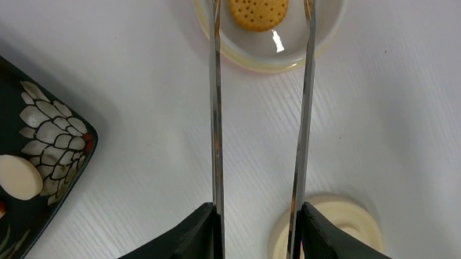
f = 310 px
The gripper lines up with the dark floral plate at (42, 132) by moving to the left.
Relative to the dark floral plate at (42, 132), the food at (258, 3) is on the right in the image.
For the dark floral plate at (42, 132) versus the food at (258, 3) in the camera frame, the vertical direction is down.
